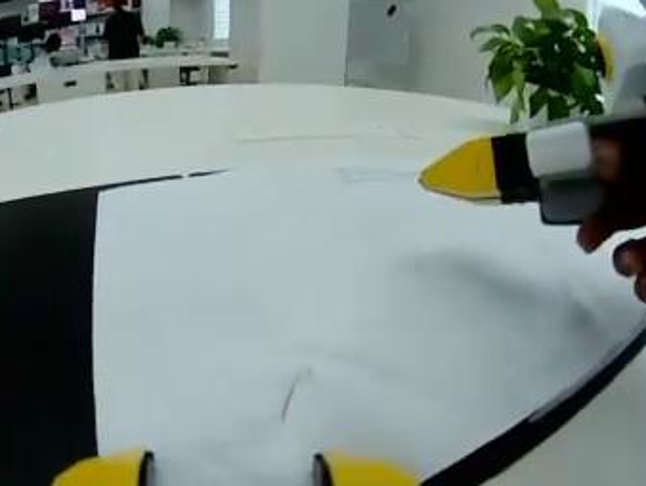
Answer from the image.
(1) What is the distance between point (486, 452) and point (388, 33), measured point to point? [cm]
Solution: 353.2
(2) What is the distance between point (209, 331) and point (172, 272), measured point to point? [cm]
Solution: 5.3
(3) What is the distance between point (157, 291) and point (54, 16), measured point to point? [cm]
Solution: 513.0
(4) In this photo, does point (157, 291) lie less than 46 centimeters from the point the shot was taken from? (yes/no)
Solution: yes
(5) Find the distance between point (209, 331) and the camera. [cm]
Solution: 16.5
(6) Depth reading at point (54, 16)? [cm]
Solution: 339.2
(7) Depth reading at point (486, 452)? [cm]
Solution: 12.9
